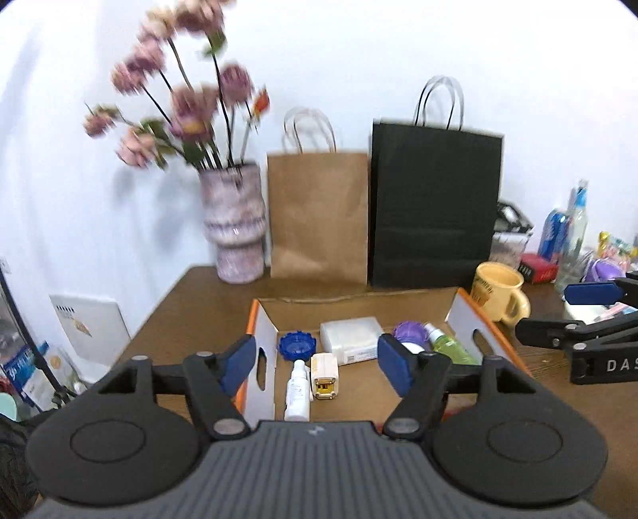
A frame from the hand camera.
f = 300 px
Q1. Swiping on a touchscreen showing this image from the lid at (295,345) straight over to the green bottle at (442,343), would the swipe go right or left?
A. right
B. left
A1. A

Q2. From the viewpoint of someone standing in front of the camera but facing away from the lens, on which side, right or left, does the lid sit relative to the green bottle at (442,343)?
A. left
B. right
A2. A

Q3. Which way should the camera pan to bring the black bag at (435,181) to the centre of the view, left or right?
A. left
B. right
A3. B

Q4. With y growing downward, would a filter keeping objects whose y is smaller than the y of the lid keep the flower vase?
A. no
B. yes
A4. B

